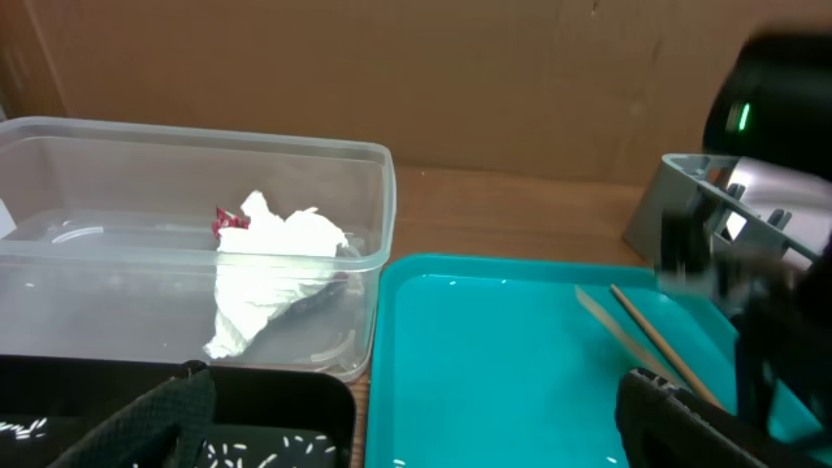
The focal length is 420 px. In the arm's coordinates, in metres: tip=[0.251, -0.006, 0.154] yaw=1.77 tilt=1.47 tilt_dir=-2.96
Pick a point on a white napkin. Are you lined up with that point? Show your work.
White napkin: pixel (258, 291)
Spot straight below the gripper: below the image
Error right in the image ≈ -0.095 m
Error up in the image ≈ 0.165 m
Image right, in the arm's axes = (cos(yaw), sin(yaw)) = (cos(1.77), sin(1.77)) = (-0.198, 0.980)
Image up, in the arm's axes = (-sin(yaw), cos(yaw)) = (-0.980, -0.198)
Move = error right × image right + error up × image up = -0.095 × (-0.198, 0.980) + 0.165 × (-0.980, -0.198) = (-0.143, -0.126) m
Target = tip + move = (0.251, -0.006) + (-0.143, -0.126) = (0.108, -0.132) m
Distance to move = √((-0.143)² + (-0.126)²) = 0.191 m
Lined up (within 0.02 m)? 0.191 ≥ 0.02, so no
